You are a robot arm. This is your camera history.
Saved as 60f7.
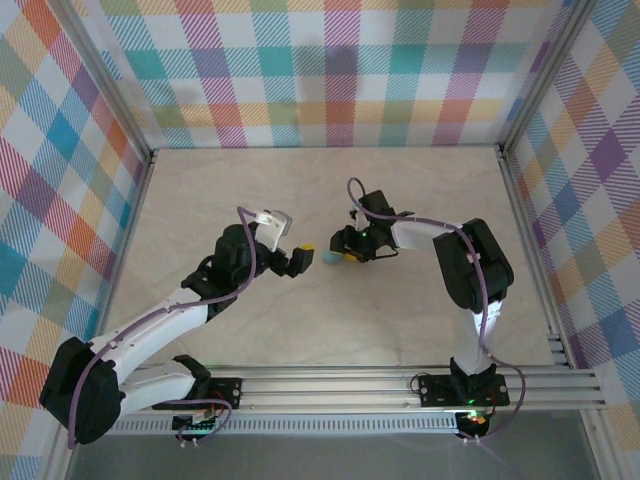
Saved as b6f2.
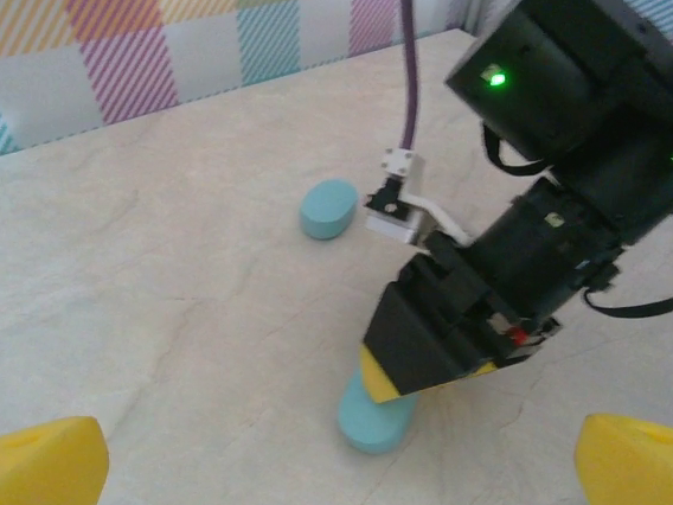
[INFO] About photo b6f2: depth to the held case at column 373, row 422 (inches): 10.5
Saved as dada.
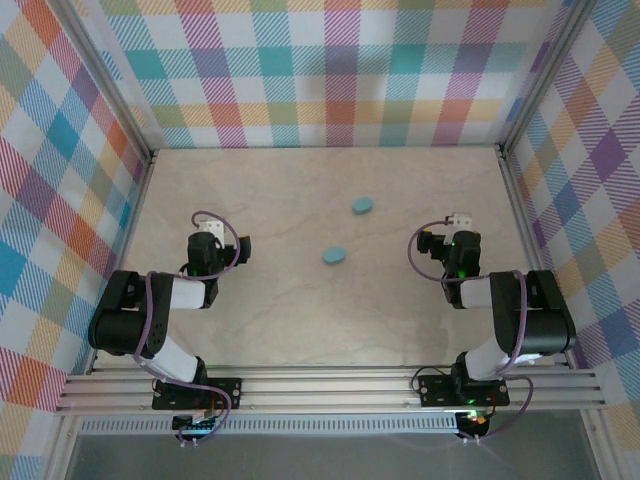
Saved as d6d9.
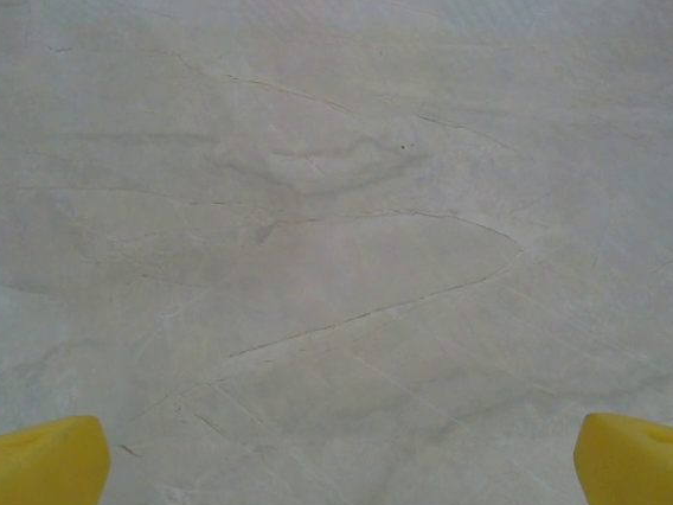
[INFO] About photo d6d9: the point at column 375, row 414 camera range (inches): 5.7
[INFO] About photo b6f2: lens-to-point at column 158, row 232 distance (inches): 15.5
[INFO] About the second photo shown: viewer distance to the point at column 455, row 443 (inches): 11.3
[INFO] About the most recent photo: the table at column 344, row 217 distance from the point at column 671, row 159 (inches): 6.3
